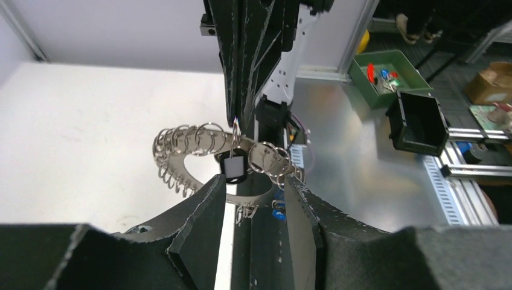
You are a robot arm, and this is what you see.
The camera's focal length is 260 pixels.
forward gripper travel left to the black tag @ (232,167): 0.03 m
